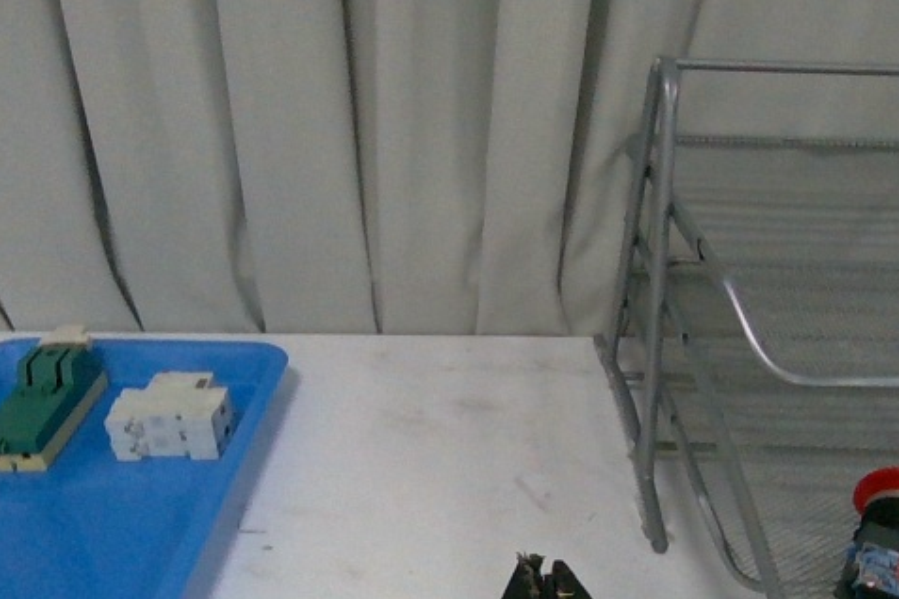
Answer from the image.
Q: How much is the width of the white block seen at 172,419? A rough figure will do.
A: ~3 in
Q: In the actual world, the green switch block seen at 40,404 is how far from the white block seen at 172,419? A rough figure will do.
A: ~4 in
